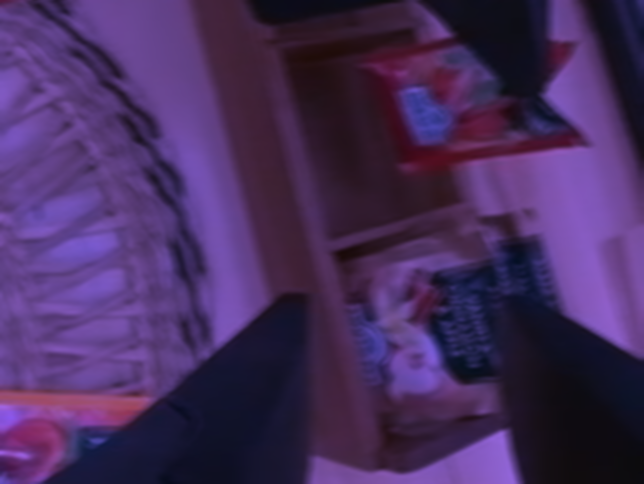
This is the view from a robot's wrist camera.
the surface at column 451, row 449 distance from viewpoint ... 0.30 m
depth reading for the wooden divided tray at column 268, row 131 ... 0.31 m
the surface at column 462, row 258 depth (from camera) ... 0.30 m
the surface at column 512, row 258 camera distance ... 0.31 m
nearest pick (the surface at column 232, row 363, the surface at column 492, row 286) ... The surface at column 232, row 363
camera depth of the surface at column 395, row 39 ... 0.33 m
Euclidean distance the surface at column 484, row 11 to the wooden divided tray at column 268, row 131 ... 0.09 m
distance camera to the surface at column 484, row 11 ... 0.25 m
